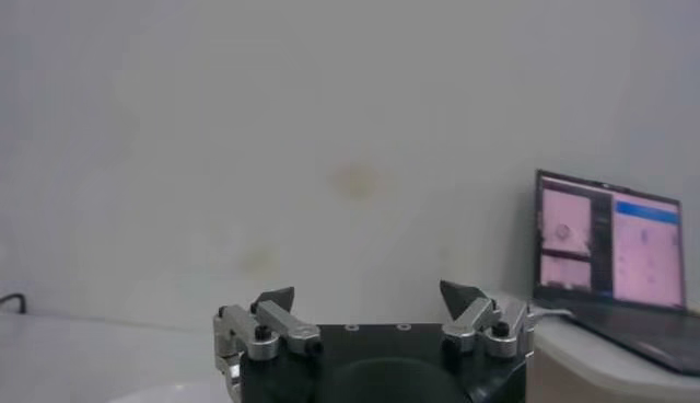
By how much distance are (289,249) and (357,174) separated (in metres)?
0.19

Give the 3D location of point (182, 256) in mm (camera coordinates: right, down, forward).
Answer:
(-306, 91, 642)

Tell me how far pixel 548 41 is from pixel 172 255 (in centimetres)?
86.1

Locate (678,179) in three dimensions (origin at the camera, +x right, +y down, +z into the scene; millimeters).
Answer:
(758, -62, 840)

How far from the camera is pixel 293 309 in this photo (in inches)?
26.95

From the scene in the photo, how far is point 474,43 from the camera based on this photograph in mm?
729

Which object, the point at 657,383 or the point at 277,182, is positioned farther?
the point at 277,182

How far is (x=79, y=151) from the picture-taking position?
60.9 centimetres

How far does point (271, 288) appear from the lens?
67.4cm

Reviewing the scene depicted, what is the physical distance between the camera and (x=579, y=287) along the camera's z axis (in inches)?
27.16

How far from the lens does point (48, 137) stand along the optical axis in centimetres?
60.2

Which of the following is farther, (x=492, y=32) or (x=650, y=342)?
(x=492, y=32)

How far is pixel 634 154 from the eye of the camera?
0.82 metres

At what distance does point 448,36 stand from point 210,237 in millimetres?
598

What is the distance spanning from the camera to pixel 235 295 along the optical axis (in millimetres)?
662

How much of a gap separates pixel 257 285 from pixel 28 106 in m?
0.48

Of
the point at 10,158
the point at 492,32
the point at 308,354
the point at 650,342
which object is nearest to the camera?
the point at 308,354

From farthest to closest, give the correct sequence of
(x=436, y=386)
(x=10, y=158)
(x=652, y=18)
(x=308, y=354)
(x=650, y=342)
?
(x=652, y=18) → (x=10, y=158) → (x=650, y=342) → (x=308, y=354) → (x=436, y=386)

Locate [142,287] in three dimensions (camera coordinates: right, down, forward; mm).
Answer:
(-370, 143, 631)

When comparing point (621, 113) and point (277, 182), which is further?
point (621, 113)

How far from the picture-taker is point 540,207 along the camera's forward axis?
2.323ft

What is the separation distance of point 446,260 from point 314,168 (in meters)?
0.33

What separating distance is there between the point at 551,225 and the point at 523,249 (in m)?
0.09
